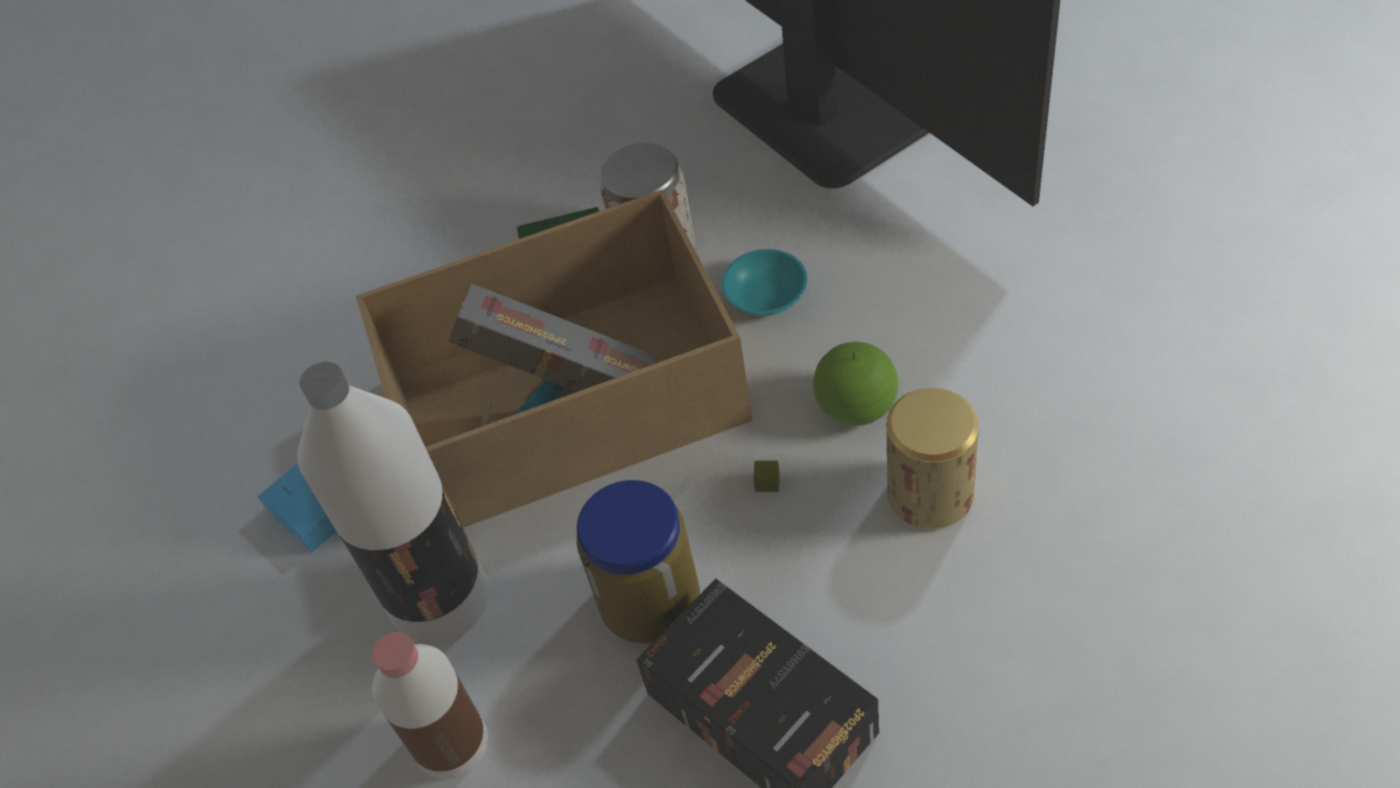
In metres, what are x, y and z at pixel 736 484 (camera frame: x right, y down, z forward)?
(0.033, 0.081, 1.247)

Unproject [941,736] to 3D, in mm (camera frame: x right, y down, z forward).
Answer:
(187, 265, 1083)

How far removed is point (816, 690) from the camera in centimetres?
105.0

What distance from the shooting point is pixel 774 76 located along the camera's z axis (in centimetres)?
155.9

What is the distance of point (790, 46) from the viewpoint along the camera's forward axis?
4.786 ft

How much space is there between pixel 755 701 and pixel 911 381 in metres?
0.376

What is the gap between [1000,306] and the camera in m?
1.335

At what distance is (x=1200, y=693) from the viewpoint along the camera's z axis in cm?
108.0

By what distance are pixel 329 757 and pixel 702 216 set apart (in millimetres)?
651

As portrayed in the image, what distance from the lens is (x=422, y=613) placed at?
1.142 metres

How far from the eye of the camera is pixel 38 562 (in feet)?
4.212

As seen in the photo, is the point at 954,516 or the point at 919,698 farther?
the point at 954,516

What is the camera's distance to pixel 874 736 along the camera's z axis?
1.084m

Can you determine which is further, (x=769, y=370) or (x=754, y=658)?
(x=769, y=370)

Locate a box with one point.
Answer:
[758,693]

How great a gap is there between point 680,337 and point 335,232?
0.419 meters

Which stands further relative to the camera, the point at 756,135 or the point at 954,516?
the point at 756,135

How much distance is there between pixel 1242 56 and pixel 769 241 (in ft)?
1.837
